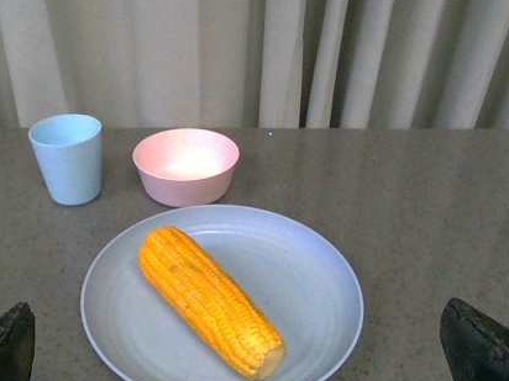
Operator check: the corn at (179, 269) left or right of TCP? From what I can see, left.
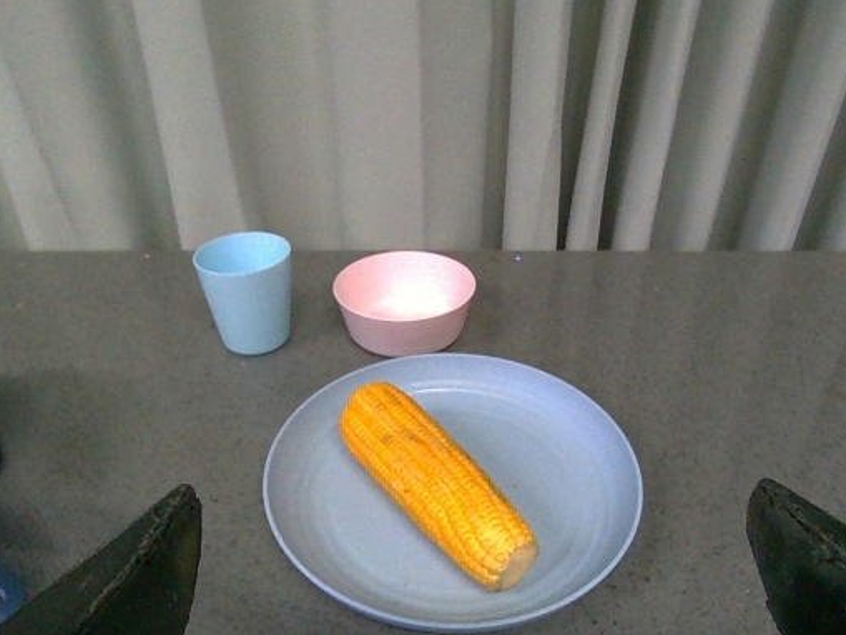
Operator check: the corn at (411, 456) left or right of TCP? From what I can see, left.
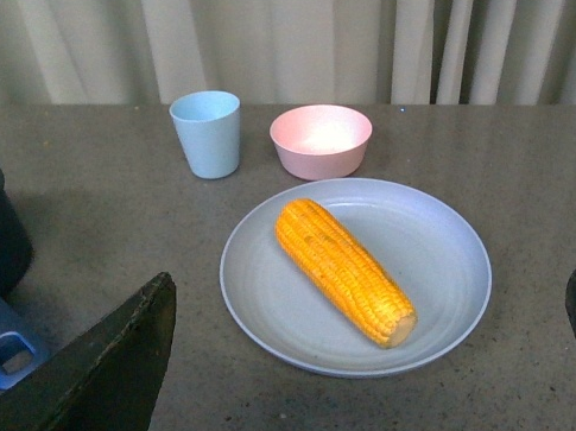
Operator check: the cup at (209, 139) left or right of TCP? From what I can see, left.
